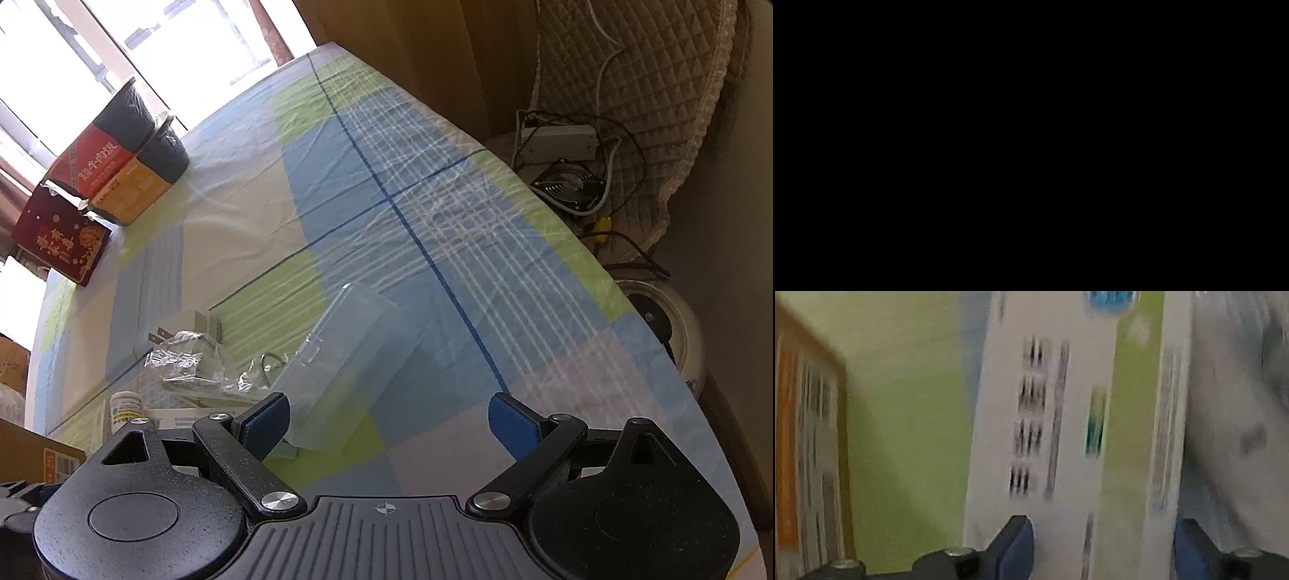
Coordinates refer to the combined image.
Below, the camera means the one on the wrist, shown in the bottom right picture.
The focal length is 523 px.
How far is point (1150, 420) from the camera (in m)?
0.143
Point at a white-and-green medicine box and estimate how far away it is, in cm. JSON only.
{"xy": [1082, 405], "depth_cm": 14.4}
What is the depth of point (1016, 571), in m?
0.115
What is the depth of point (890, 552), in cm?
19.2
